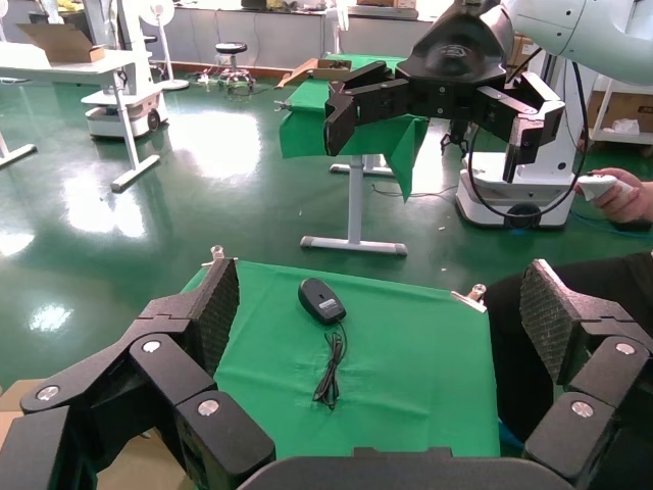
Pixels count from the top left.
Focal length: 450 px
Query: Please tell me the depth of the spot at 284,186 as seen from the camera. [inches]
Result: Around 118.2 in
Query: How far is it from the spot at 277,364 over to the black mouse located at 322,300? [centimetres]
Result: Around 16.1 cm
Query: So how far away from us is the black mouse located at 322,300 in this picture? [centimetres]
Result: Around 85.8 cm
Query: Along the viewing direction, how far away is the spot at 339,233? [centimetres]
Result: Around 250.1 cm
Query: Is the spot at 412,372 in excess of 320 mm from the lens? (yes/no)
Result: Yes
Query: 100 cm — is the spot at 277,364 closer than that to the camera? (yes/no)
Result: Yes
